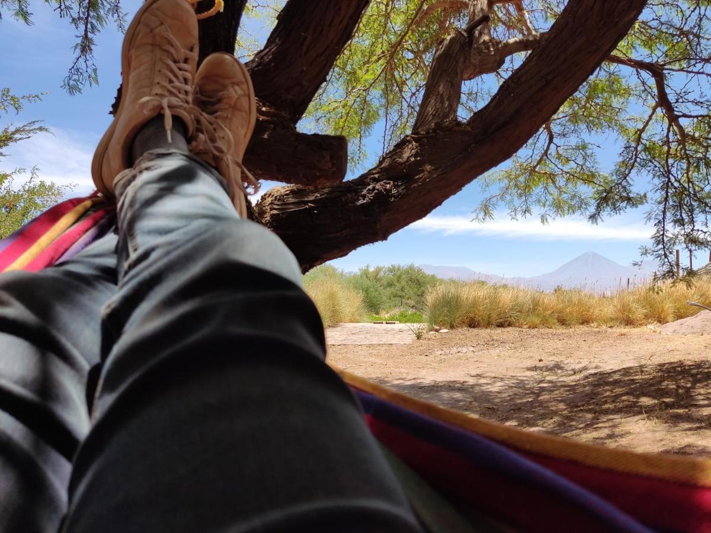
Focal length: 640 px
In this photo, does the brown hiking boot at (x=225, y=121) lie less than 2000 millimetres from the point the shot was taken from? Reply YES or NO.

YES

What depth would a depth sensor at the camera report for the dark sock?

The dark sock sits about 845 millimetres away.

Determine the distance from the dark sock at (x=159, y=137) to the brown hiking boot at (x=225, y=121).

Around 219 millimetres.

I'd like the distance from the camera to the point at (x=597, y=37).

Somewhere near 1247 millimetres.

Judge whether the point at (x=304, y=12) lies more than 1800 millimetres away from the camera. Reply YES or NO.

NO

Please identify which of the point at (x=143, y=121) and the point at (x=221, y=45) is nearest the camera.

Going with the point at (x=143, y=121).

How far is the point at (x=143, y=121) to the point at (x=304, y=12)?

Around 496 millimetres, point to point.

